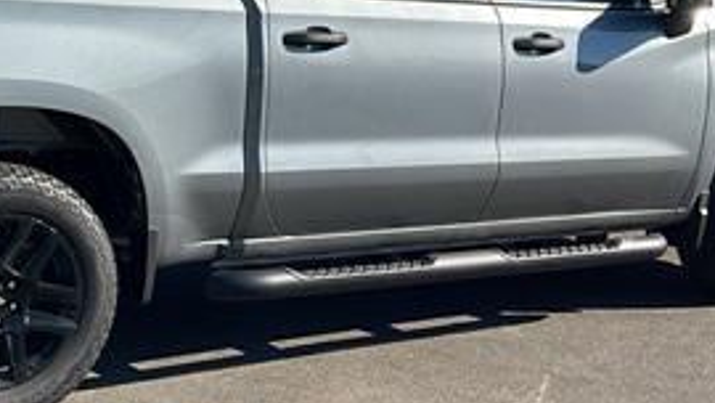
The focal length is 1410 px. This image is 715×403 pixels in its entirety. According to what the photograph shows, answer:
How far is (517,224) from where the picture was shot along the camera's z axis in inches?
224

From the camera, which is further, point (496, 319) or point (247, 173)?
point (496, 319)

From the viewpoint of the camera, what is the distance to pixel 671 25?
19.5 feet

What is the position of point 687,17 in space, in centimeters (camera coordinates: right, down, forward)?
(135, -76, 593)

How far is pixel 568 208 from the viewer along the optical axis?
229 inches

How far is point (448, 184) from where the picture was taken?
17.6ft

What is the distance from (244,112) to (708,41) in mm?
2328

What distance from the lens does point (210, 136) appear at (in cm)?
475

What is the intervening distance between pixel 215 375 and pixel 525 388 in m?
1.12

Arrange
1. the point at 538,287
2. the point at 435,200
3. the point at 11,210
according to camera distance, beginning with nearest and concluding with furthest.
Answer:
the point at 11,210 < the point at 435,200 < the point at 538,287

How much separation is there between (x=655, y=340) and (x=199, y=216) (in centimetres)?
211

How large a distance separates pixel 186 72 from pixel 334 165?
0.69 metres

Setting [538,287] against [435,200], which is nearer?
[435,200]

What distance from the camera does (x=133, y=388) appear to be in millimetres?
5021

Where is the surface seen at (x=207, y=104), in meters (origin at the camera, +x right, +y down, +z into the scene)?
(-0.50, -0.32, 4.72)

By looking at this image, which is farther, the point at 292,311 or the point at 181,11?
the point at 292,311

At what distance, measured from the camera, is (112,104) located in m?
4.49

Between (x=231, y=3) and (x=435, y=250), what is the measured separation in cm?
135

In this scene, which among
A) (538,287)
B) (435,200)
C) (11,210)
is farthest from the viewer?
(538,287)

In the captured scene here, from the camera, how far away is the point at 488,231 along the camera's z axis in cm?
561

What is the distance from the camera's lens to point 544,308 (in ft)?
21.0

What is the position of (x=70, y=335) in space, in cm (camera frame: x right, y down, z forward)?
(-93, 43, 455)

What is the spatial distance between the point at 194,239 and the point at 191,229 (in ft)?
0.15
